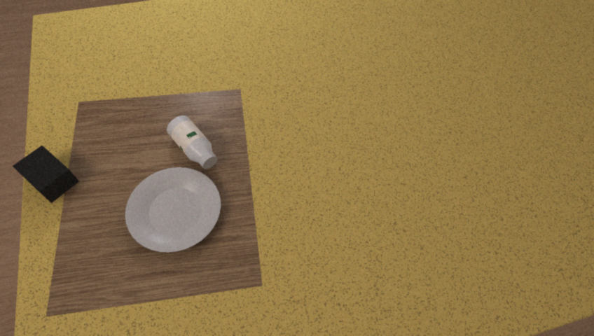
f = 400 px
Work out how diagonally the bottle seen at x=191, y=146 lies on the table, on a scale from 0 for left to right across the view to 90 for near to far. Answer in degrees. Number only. 49
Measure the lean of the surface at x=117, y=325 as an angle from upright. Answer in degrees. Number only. 90
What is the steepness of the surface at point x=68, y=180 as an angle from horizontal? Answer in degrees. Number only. 90
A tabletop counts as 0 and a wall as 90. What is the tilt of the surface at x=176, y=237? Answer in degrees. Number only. 25
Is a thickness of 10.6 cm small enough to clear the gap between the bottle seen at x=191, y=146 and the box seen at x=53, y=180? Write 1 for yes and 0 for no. 1
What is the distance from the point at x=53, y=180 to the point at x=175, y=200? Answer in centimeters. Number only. 19.0
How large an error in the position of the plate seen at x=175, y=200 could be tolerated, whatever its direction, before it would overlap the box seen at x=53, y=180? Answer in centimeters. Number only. 10.2
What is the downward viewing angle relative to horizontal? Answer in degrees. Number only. 59
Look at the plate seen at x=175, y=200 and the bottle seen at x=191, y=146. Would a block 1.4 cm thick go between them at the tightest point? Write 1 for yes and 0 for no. 0
